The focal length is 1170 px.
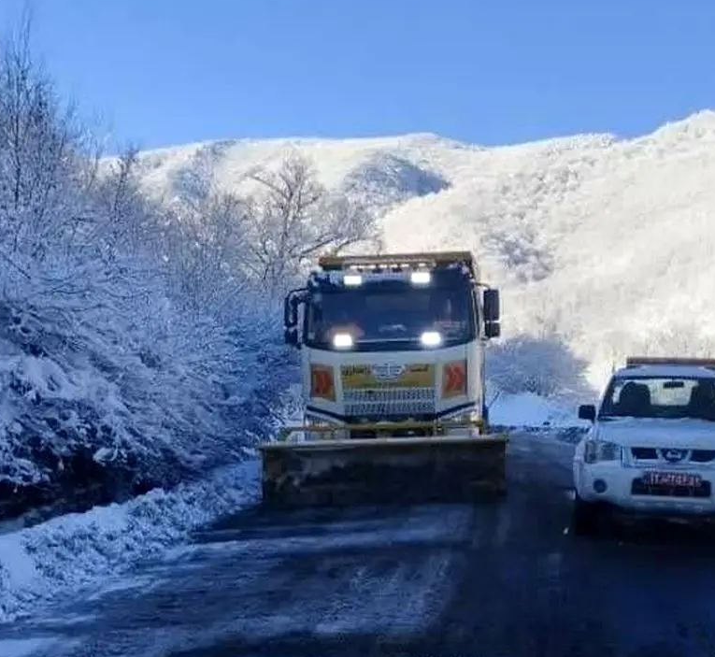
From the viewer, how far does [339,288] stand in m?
16.7

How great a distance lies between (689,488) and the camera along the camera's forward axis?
11642 millimetres

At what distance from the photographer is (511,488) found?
18208 mm

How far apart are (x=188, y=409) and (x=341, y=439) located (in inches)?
109

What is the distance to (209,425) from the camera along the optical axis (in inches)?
740

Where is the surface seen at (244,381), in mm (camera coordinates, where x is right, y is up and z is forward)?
(-2252, -1068, 23433)

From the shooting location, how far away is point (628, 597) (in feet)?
29.8

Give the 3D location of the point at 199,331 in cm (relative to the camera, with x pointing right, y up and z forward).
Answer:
(-263, -5, 1962)

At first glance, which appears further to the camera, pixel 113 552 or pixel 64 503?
pixel 64 503

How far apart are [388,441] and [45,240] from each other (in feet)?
18.3

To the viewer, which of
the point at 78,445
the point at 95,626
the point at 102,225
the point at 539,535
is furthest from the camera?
the point at 102,225

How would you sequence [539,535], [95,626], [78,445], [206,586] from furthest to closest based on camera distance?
[78,445] > [539,535] > [206,586] > [95,626]

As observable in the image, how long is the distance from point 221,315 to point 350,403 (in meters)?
10.1

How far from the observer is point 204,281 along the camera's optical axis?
30584 millimetres

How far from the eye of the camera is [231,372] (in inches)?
871

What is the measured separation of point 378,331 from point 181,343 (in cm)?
330

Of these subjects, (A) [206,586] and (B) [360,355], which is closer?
(A) [206,586]

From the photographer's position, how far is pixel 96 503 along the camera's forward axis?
627 inches

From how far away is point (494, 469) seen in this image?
51.9ft

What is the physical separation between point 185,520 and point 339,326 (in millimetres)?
3660

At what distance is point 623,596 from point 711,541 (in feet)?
11.8

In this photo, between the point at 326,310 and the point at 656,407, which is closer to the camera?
the point at 656,407

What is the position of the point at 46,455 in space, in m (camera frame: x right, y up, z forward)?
(-3.89, -1.60, 14.82)
